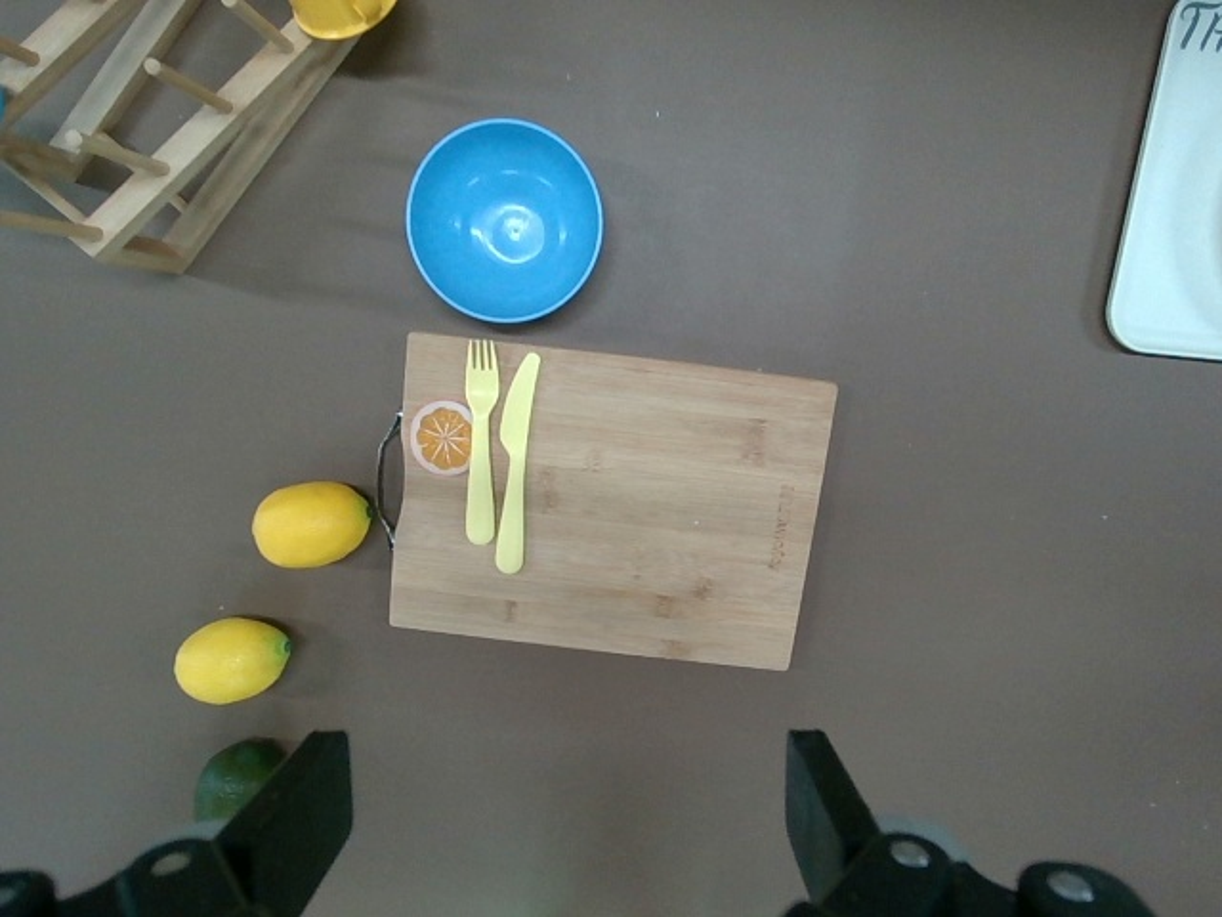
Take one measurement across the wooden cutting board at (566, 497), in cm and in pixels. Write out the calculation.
Physical span ~ 32.0 cm
Endpoints: (406, 477), (811, 529)
Apparent span = sqrt((811 - 406)**2 + (529 - 477)**2) = 408 px
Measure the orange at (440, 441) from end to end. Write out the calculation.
Physical span ~ 5.6 cm
Endpoints: (440, 402), (440, 474)
Apparent span = 474 - 402 = 72 px
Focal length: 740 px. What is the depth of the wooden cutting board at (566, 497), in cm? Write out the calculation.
Distance = focal length * physical span / apparent span = 740 * 32.0 / 408 = 58.0 cm
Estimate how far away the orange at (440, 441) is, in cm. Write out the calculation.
Distance = focal length * physical span / apparent span = 740 * 5.6 / 72 = 57.6 cm
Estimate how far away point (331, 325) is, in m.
0.567
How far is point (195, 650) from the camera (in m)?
0.556
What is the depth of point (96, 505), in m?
0.588
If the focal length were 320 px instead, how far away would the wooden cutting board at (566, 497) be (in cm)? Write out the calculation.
Distance = focal length * physical span / apparent span = 320 * 32.0 / 408 = 25.1 cm
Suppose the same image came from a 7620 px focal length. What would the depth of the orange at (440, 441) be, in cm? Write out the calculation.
Distance = focal length * physical span / apparent span = 7620 * 5.6 / 72 = 592.7 cm
